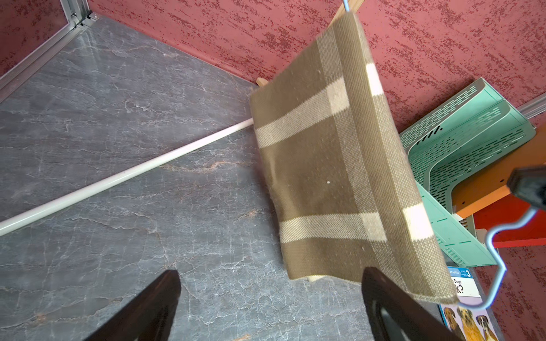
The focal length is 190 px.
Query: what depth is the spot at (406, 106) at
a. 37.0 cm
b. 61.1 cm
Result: b
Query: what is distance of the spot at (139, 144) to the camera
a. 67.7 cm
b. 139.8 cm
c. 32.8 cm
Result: c
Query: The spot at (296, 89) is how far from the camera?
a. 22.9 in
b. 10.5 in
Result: b
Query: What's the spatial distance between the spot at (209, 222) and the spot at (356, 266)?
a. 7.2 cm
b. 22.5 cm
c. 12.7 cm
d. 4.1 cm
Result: b
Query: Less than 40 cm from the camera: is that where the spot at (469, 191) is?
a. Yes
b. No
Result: b
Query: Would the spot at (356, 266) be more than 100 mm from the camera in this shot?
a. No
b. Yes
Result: b
